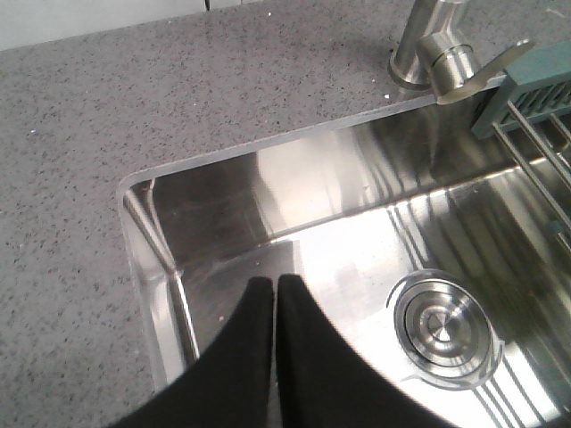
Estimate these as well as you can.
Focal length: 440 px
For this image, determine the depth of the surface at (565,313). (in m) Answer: 0.530
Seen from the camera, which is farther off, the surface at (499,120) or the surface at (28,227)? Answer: surface at (499,120)
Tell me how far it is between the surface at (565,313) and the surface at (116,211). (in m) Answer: 0.524
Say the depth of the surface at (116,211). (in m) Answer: 0.342
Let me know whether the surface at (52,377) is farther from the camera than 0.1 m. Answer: yes
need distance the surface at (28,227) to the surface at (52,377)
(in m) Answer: 0.114
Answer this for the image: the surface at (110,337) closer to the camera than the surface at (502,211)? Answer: yes
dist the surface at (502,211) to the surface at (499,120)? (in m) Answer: 0.173
